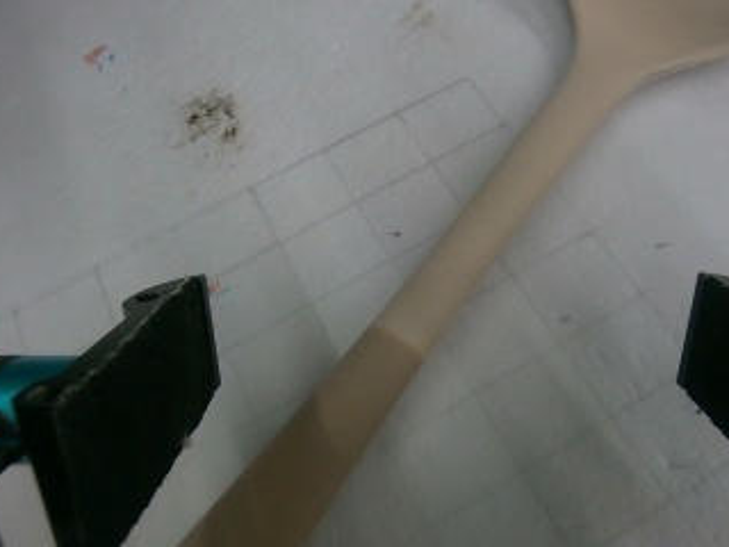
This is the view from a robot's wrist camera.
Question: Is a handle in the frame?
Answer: Yes

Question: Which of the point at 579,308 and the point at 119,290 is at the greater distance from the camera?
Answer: the point at 119,290

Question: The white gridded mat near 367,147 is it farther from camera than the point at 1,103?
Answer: No

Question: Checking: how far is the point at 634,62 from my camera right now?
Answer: The depth is 5.0 in.

